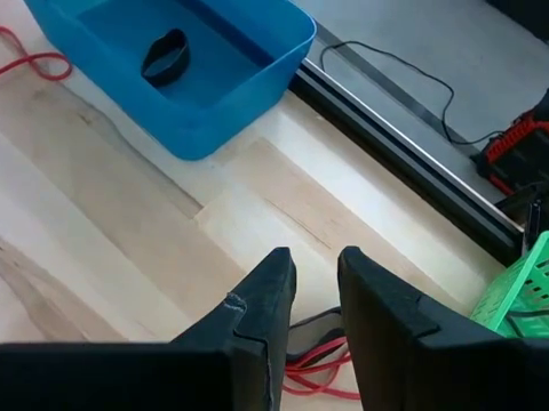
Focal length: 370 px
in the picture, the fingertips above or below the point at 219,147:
below
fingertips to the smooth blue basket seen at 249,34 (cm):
25.1
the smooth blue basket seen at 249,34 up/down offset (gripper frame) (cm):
7.7 up
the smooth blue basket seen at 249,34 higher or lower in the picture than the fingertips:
higher
